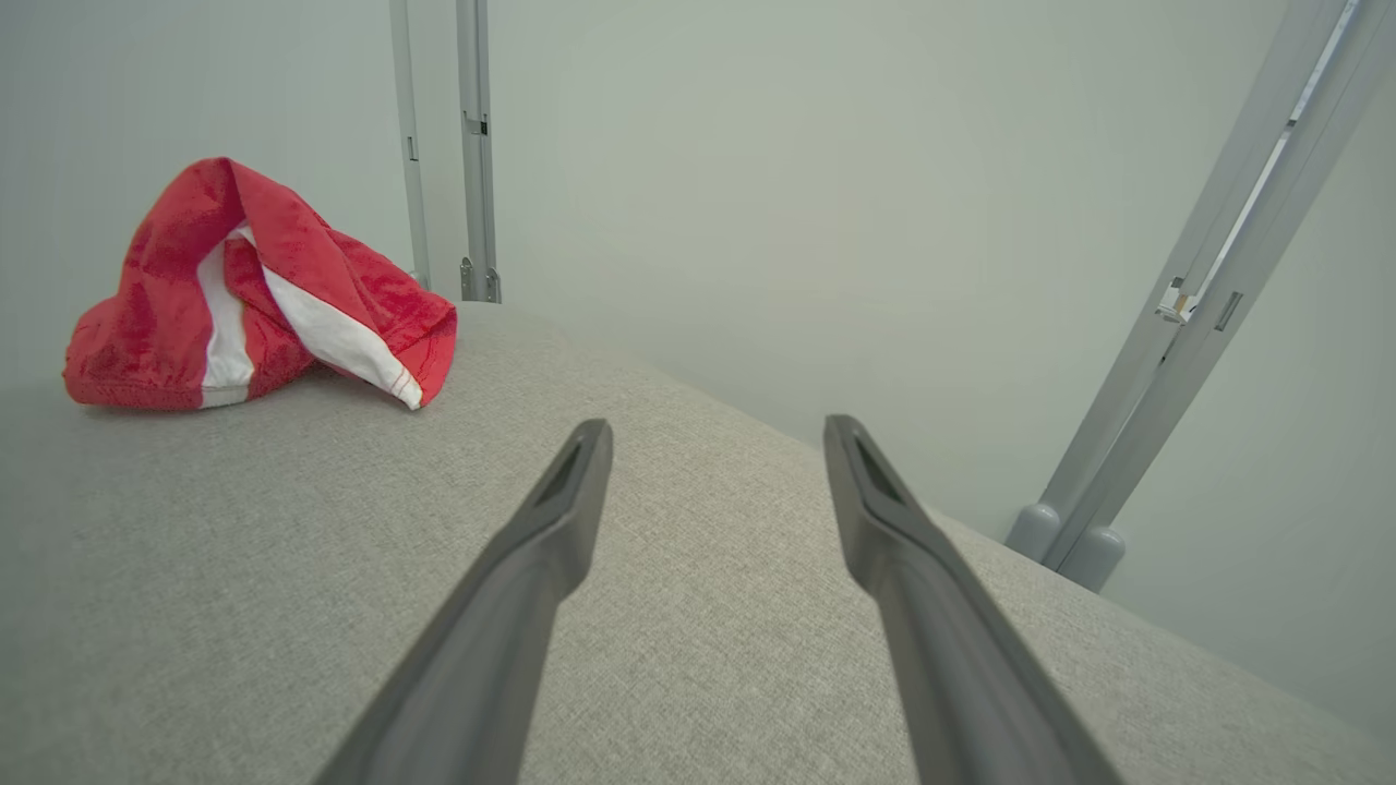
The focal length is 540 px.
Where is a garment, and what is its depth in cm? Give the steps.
Pixel: (252, 294)
Edges: (258, 172), (260, 395)
Apparent size = √((260 − 258)² + (395 − 172)²) = 223 px
Real size ≈ 12.8 cm
Depth = focal length × real size / apparent size = 540 × 12.8 / 223 = 31.0 cm
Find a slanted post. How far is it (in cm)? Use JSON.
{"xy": [1200, 316], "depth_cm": 44.2}
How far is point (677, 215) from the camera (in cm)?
72.1
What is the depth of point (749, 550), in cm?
26.1
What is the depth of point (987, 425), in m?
0.58
